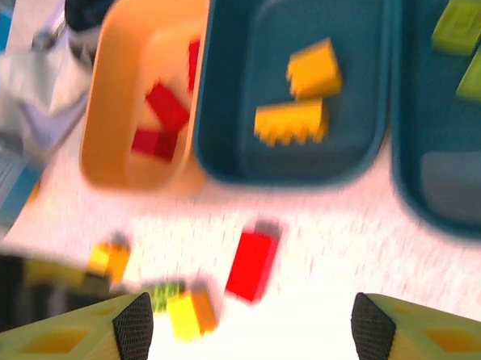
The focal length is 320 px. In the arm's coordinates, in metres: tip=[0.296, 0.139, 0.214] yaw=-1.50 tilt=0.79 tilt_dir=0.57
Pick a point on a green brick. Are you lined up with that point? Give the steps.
Green brick: at (467, 13)
Going straight down, the gripper lands at: (356, 276)
Error right in the image: about 0.104 m
Error up in the image: about 0.200 m
Image right, in the arm's axes = (cos(yaw), sin(yaw)) = (cos(-1.50), sin(-1.50)) = (0.071, -0.997)
Image up, in the arm's axes = (-sin(yaw), cos(yaw)) = (0.997, 0.071)
Move = error right * image right + error up * image up = 0.104 * (0.071, -0.997) + 0.200 * (0.997, 0.071) = (0.207, -0.089) m
Goal = tip + move = (0.296, 0.139) + (0.207, -0.089) = (0.503, 0.050) m
Length of the move = sqrt(0.207^2 + (-0.089)^2) = 0.225 m
Lined up (within 0.02 m)? 0.225 >= 0.02, so no
